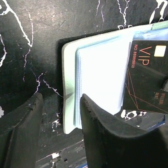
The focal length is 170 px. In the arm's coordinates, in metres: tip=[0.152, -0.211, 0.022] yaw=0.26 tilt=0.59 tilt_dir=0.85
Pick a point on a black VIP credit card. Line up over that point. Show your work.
Black VIP credit card: at (154, 75)
Where the gripper would land: (55, 89)
Gap right in the picture ≈ 0.096 m
Gap up in the picture ≈ 0.003 m
Picture right, in the arm's axes = (cos(yaw), sin(yaw)) = (cos(0.26), sin(0.26)) = (0.966, 0.257)
Picture up, in the arm's axes = (-sin(yaw), cos(yaw)) = (-0.257, 0.966)
Move = gap right × picture right + gap up × picture up = 0.096 × (0.966, 0.257) + 0.003 × (-0.257, 0.966) = (0.092, 0.028) m
Target = tip + move = (0.152, -0.211) + (0.092, 0.028) = (0.244, -0.183) m
Distance to move = √(0.092² + 0.028²) = 0.096 m
Lined up before moving (within 0.02 m)? 0.096 ≥ 0.02, so no
